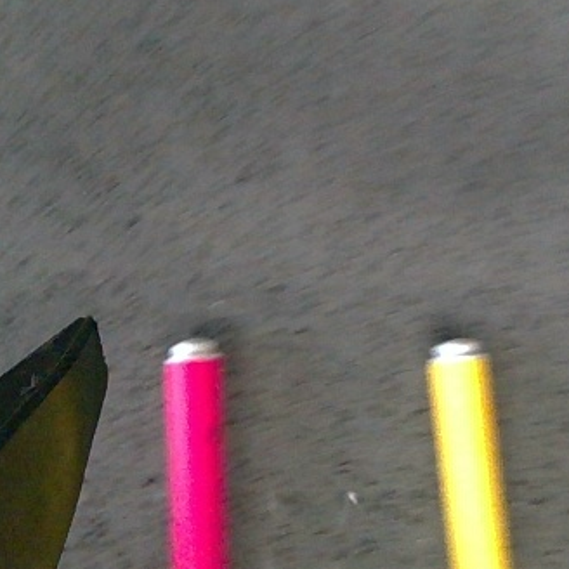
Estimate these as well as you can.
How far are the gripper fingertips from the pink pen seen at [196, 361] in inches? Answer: 3.9 inches.
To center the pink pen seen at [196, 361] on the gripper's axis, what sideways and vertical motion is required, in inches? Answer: Left 1.6 inches, then down 2.6 inches.
